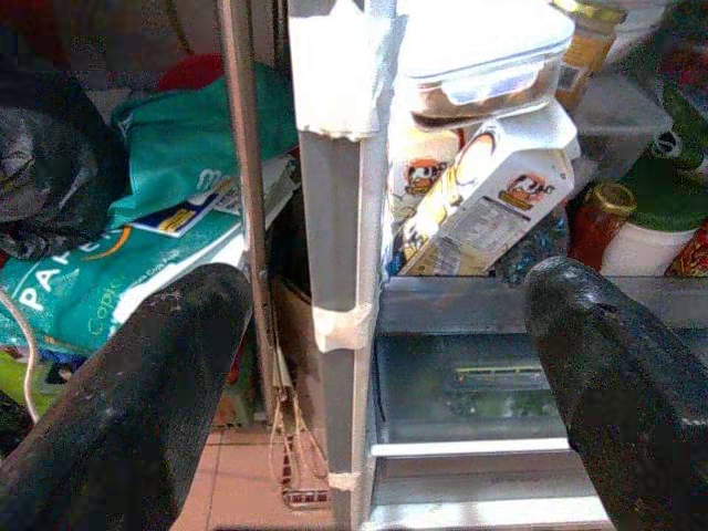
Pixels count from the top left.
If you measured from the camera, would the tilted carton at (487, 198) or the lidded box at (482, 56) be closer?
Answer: The lidded box.
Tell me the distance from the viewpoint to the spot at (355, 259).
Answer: 21.0 cm.
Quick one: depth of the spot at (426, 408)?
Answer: That's 46.1 cm.
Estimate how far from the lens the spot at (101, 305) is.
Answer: The camera is 41.8 cm from the spot at (101, 305).
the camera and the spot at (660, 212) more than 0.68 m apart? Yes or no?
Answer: No
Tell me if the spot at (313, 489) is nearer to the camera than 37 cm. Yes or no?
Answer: No
